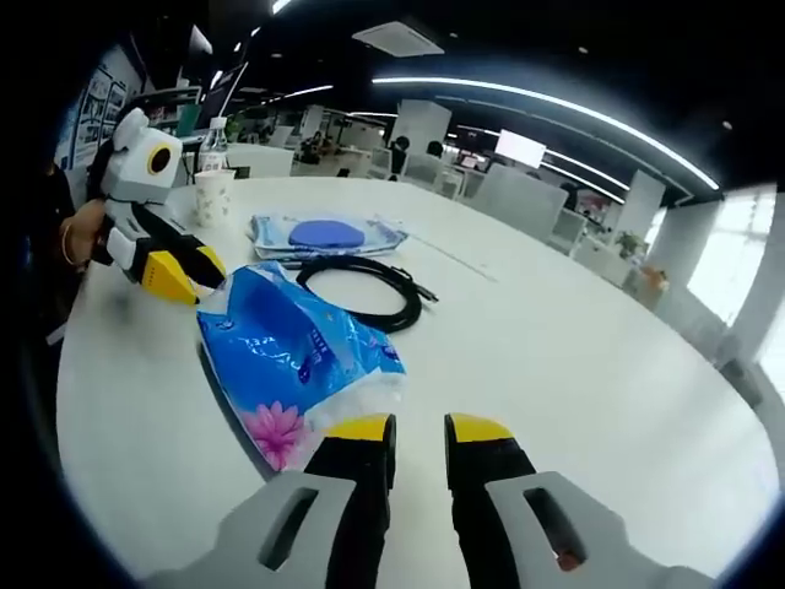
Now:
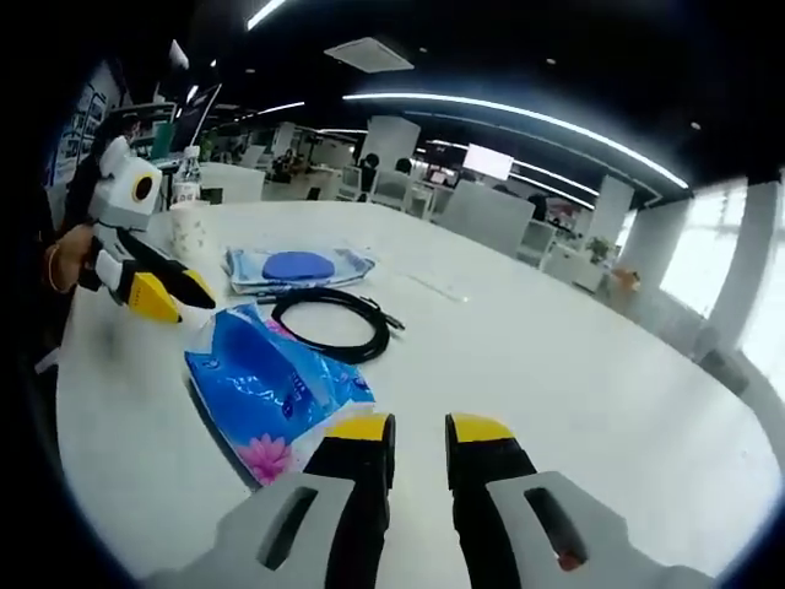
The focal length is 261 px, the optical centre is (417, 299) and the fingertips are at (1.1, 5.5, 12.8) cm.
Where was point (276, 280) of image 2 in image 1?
[303, 246]
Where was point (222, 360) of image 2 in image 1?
[237, 320]
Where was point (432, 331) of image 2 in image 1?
[463, 306]
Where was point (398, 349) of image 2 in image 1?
[429, 321]
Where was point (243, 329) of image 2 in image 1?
[263, 287]
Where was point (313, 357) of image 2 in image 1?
[339, 317]
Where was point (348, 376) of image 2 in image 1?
[377, 342]
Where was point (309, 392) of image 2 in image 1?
[332, 353]
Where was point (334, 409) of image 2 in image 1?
[358, 375]
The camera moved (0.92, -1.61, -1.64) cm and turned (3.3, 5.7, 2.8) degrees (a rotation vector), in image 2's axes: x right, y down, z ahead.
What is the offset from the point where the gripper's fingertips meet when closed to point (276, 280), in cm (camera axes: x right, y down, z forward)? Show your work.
In image 1: (303, 246)
Lens distortion: too large to triangulate
Estimated depth ≈ 29.8 cm
Right of the camera ≈ -18.0 cm
Down from the camera ≈ -2.4 cm
Offset = (right, down, depth) - fingertips = (-18.0, -2.4, 29.8) - (1.1, 5.5, 12.8) = (-19.1, -7.9, 17.0) cm
Would the fingertips close on that exact spot? no
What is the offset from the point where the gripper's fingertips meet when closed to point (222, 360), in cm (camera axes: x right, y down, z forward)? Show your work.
In image 1: (237, 320)
Lens distortion: too large to triangulate
Estimated depth ≈ 14.0 cm
Right of the camera ≈ -13.5 cm
Down from the camera ≈ 4.3 cm
Offset = (right, down, depth) - fingertips = (-13.5, 4.3, 14.0) - (1.1, 5.5, 12.8) = (-14.6, -1.2, 1.2) cm
Would the fingertips close on that exact spot? no
